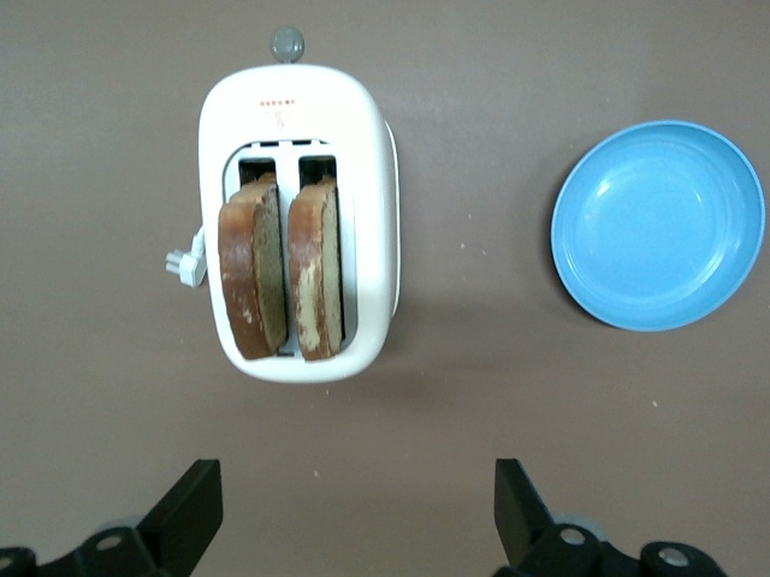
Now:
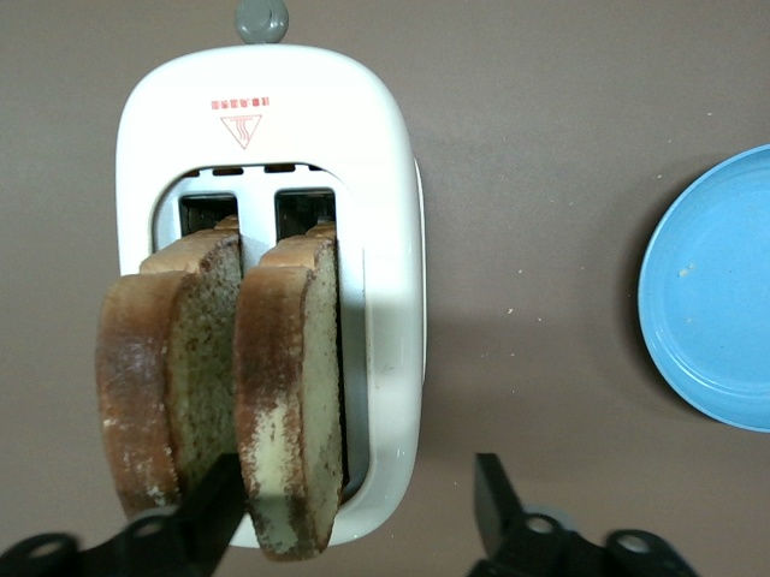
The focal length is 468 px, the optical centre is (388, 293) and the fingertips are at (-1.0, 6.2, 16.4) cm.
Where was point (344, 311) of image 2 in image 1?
[342, 233]
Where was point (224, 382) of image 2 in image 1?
[273, 268]
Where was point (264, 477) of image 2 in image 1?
[303, 303]
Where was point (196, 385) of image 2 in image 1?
[262, 264]
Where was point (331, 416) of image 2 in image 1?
[335, 290]
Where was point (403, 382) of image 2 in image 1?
[379, 281]
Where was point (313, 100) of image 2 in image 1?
[322, 100]
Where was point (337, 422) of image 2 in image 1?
[338, 297]
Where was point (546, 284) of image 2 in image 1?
[489, 226]
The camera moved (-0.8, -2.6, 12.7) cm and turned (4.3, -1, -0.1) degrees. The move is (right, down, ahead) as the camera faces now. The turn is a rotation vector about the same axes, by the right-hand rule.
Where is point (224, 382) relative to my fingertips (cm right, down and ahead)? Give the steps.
Same point in image 1: (273, 268)
Lens distortion: small
Without the rotation = (273, 268) rotated by (-4.3, 1, 0.1) degrees = (282, 303)
Disparity in y = 303 - 382 = -79 px
Pixels from centre = 303 - 293 = 10 px
Depth = (focal length * move down - pixels from centre * move ahead) / disparity = (468 * (-2.6) - 10 * 12.7) / (-79) = (-1216.8 - 127) / (-79) = -1343.8 / (-79) = 17.0 cm
Right of the camera = (x - centre x) * depth / focal length = (224 - 388) * 17.0 / 468 = -6.0 cm
Down from the camera = (y - centre y) * depth / focal length = (382 - 293) * 17.0 / 468 = 3.2 cm
Offset = (right, down, depth) - fingertips = (-6.0, 3.2, 17.0) - (-1.0, 6.2, 16.4) = (-5.0, -3.0, 0.6) cm
Between the fingers? no
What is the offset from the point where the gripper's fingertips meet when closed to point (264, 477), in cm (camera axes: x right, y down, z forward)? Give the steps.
Same point in image 1: (303, 303)
Lens distortion: small
Without the rotation = (303, 303) rotated by (-4.3, 1, 0.1) degrees = (311, 338)
Disparity in y = 338 - 477 = -139 px
Pixels from centre = 338 - 293 = 45 px
Depth = (focal length * move down - pixels from centre * move ahead) / disparity = (468 * (-2.6) - 45 * 12.7) / (-139) = (-1216.8 - 571.5) / (-139) = -1788.3 / (-139) = 12.9 cm
Right of the camera = (x - centre x) * depth / focal length = (264 - 388) * 12.9 / 468 = -3.4 cm
Down from the camera = (y - centre y) * depth / focal length = (477 - 293) * 12.9 / 468 = 5.1 cm
Offset = (right, down, depth) - fingertips = (-3.4, 5.1, 12.9) - (-1.0, 6.2, 16.4) = (-2.4, -1.1, -3.5) cm
Between the fingers? maybe
